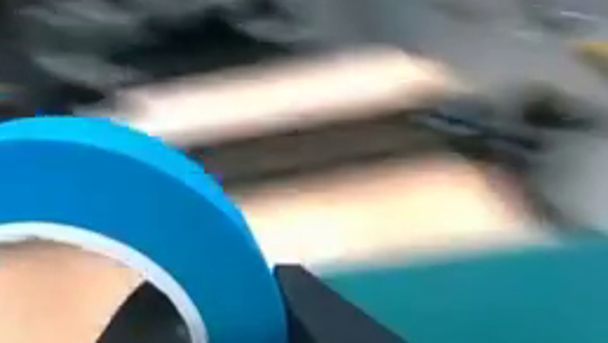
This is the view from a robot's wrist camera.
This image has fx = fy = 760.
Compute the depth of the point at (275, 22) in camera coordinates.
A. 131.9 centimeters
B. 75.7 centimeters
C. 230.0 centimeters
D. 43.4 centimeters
C
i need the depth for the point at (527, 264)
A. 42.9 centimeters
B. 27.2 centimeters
A
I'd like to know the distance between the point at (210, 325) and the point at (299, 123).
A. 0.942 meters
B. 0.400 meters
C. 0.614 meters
C
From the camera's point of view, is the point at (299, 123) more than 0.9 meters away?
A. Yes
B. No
B
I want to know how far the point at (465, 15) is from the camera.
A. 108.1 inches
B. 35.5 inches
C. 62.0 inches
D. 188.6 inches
A
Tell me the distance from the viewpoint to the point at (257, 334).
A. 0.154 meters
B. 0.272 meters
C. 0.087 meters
C
